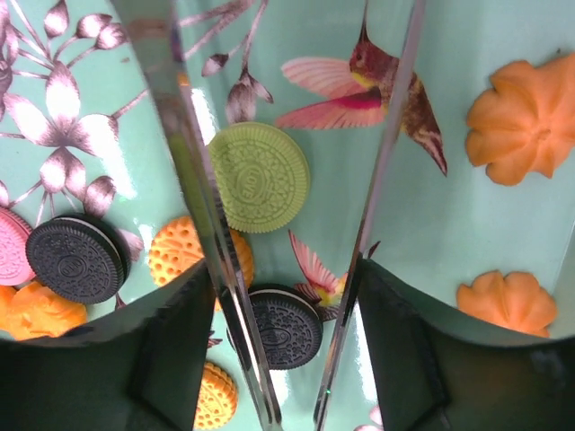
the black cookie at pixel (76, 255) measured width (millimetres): 44
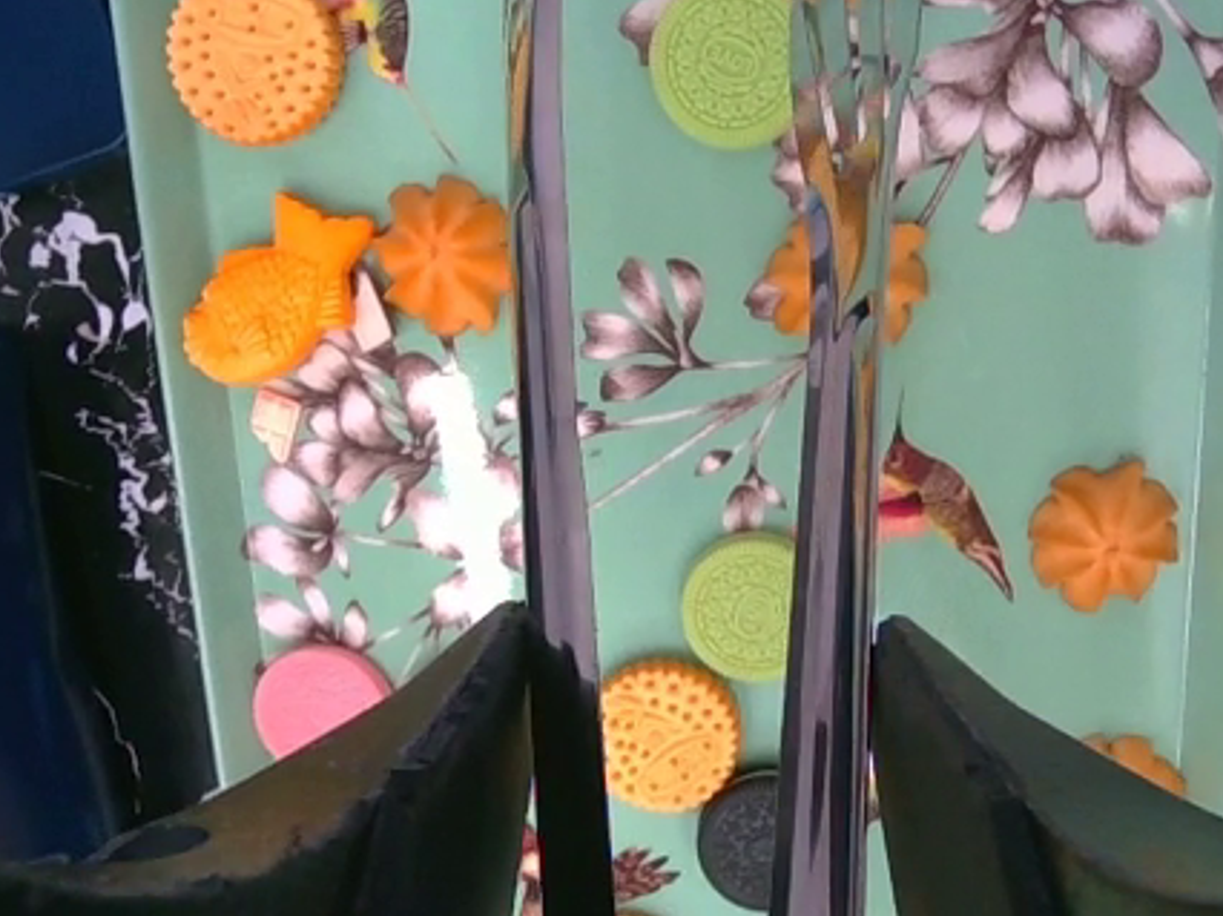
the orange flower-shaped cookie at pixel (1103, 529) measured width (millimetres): 40
